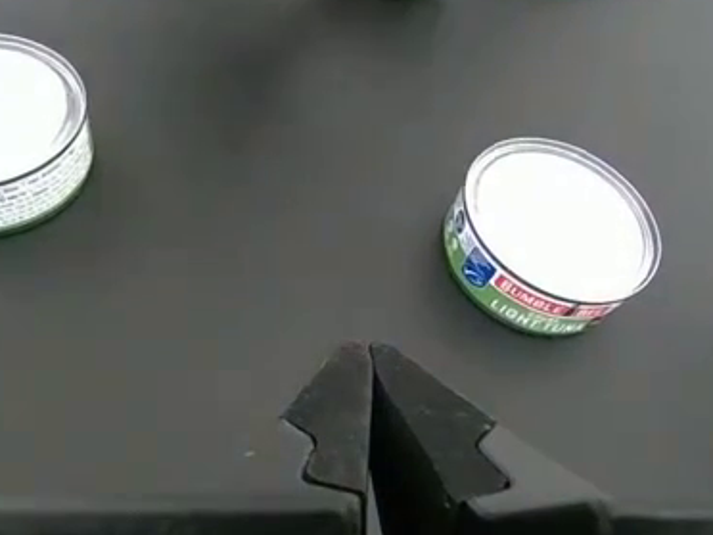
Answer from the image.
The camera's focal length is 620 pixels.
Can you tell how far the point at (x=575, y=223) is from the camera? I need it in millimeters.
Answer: 261 millimeters.
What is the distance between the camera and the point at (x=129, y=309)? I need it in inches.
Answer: 9.1 inches.
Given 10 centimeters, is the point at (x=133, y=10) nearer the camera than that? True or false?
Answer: False.
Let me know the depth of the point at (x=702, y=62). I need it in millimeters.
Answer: 411 millimeters.
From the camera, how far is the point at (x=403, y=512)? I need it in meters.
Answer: 0.079 meters.
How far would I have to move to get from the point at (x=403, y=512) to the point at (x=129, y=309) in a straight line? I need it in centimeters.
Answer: 17.8 centimeters.
